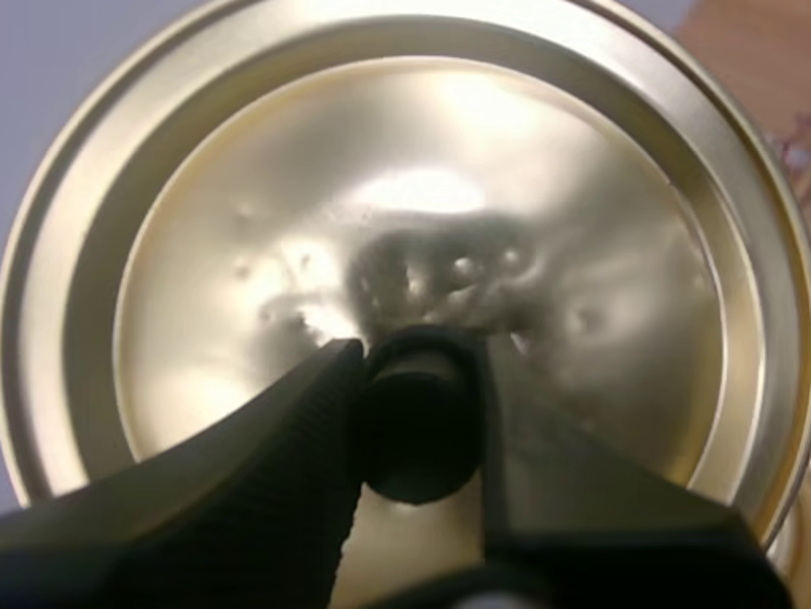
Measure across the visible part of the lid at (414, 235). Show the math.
Real size ≈ 16.4 cm
Edge pixels: (21, 214), (810, 258)
Apparent size = √((810 - 21)² + (258 - 214)²) = 790 px
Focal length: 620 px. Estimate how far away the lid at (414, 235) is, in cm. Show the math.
Distance = focal length × real size / apparent size = 620 × 16.4 / 790 = 12.9 cm
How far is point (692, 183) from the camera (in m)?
0.13
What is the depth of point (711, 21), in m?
0.49
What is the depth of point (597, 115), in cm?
13.0
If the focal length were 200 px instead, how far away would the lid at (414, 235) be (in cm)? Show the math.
Distance = focal length × real size / apparent size = 200 × 16.4 / 790 = 4.2 cm
